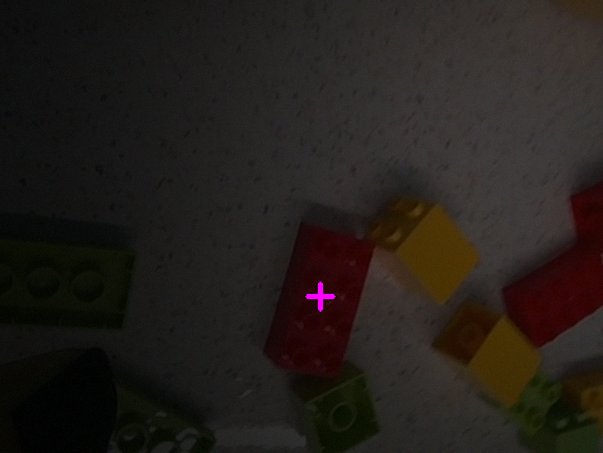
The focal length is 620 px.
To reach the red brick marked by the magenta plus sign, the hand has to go left.
